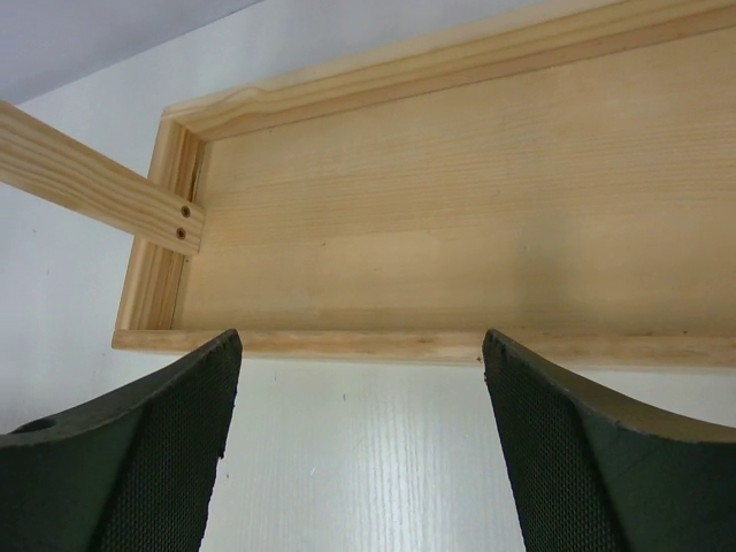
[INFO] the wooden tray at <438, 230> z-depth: 34 cm
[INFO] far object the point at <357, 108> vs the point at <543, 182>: the point at <357, 108>
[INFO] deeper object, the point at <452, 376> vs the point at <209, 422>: the point at <452, 376>
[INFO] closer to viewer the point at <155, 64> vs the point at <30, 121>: the point at <30, 121>
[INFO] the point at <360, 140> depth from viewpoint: 39 cm
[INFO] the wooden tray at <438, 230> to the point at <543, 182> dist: 8 cm
